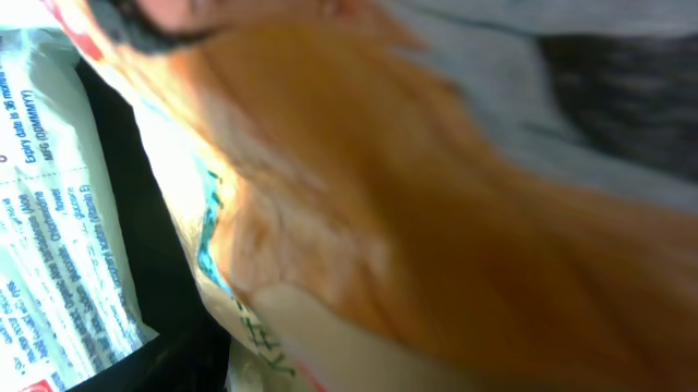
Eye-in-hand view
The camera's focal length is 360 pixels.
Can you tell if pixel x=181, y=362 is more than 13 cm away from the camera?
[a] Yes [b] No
[b] No
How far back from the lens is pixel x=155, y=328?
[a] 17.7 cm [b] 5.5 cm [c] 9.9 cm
[c] 9.9 cm
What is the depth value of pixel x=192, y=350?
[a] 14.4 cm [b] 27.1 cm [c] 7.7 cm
[c] 7.7 cm
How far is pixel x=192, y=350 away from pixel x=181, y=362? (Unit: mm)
4 mm.
